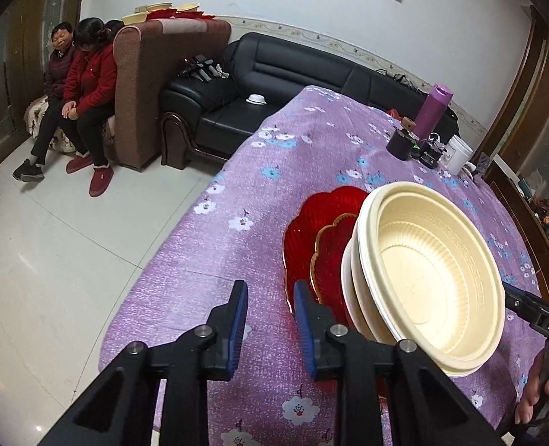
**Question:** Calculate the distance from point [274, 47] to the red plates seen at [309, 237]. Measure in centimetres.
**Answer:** 159.9 cm

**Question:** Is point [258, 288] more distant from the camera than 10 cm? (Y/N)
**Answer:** Y

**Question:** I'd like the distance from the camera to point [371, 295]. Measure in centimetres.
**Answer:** 10.2 cm

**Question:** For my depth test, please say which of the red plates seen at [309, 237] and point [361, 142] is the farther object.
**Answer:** Point [361, 142]

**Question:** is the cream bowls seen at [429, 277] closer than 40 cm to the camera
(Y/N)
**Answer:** Y

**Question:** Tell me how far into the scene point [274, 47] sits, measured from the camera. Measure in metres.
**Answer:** 1.227 m

